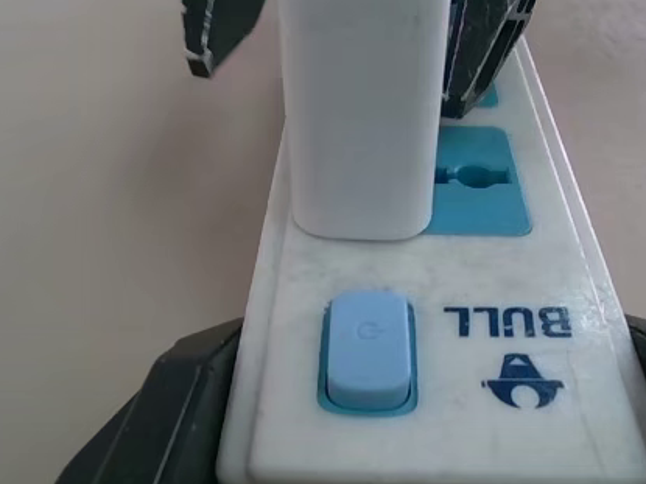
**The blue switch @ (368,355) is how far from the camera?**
8.1 cm

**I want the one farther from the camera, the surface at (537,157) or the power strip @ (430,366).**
the surface at (537,157)

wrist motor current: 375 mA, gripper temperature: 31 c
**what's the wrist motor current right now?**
375 mA

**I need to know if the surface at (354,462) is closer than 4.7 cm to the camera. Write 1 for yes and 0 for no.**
0

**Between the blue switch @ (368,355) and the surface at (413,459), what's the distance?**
1.5 cm

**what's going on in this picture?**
a robot gripper is positioned around a white plug-like block on a white power strip with blue parts, sitting on a plain pale surface.

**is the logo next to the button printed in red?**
no, the logo is printed in dark blue.

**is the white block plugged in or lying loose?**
it looks plugged in, standing over the strip's sockets.

